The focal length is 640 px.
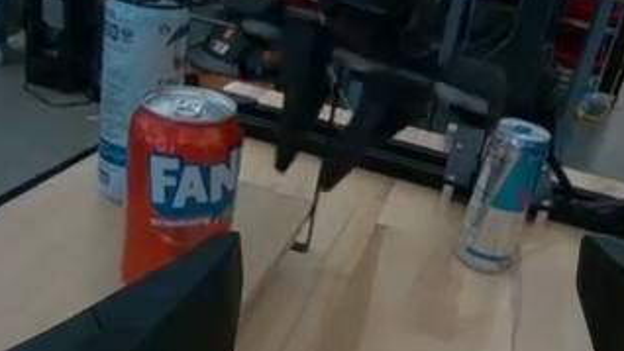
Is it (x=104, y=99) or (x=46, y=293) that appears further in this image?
(x=104, y=99)

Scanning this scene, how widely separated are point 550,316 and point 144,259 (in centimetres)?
34.0

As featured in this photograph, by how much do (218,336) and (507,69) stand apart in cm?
60.9

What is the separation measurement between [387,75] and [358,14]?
0.140 feet

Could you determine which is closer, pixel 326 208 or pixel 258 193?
pixel 258 193

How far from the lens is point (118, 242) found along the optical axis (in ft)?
1.486

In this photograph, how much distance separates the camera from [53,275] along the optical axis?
40.7cm

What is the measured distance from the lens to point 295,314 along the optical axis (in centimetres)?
48.1

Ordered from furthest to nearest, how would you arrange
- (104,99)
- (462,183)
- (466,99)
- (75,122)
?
(75,122) → (462,183) → (104,99) → (466,99)

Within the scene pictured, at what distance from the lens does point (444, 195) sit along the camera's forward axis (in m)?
0.714

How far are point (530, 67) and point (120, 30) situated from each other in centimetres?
40.3

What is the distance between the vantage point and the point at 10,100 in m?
2.880

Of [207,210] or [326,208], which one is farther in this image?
[326,208]

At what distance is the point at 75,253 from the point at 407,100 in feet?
0.787

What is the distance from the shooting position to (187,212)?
1.231 ft

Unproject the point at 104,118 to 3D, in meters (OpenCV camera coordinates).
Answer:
(-0.151, -0.042, 0.483)

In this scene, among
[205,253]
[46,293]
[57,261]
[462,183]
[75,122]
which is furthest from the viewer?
[75,122]

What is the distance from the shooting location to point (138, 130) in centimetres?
36.4

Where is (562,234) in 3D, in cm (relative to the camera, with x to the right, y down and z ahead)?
(27.5, 6.5, 67.6)

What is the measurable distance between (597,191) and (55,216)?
23.65 inches

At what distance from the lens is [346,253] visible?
0.571m

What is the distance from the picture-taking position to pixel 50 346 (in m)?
0.068

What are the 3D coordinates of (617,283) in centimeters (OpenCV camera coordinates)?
(4.6, 1.6, 9.2)
